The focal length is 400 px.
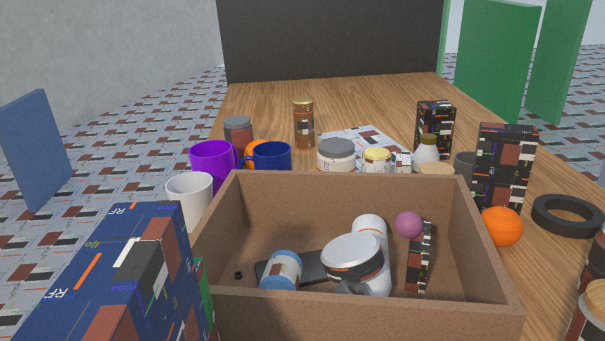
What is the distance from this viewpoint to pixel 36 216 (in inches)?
80.96

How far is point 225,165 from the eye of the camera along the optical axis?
807mm

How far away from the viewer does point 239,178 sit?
0.710 m

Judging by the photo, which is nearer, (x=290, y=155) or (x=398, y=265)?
(x=398, y=265)

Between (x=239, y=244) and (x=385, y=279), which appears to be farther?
(x=239, y=244)

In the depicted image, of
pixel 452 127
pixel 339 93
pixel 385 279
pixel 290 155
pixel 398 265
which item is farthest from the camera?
pixel 339 93

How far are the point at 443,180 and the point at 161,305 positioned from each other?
50.5cm

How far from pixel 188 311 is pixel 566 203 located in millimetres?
730

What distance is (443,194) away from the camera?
0.669m

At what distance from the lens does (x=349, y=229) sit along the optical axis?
728mm

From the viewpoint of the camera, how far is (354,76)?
171.2cm

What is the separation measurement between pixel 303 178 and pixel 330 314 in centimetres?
29.5

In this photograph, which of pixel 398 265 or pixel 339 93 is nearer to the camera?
pixel 398 265

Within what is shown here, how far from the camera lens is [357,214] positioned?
28.00 inches

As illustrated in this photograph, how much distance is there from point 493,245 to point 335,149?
347 millimetres

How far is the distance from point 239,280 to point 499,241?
429 mm

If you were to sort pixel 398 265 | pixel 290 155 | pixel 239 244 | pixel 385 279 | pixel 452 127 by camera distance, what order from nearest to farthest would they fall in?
pixel 385 279 < pixel 398 265 < pixel 239 244 < pixel 290 155 < pixel 452 127

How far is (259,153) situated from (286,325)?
444 mm

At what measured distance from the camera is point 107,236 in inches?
11.80

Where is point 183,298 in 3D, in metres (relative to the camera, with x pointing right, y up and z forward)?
(-0.103, -0.110, 0.340)

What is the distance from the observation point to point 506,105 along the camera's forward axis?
2.339 m

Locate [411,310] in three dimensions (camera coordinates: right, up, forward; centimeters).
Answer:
(11.5, -14.8, 41.7)

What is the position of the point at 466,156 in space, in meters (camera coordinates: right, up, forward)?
(0.347, 0.029, 0.837)
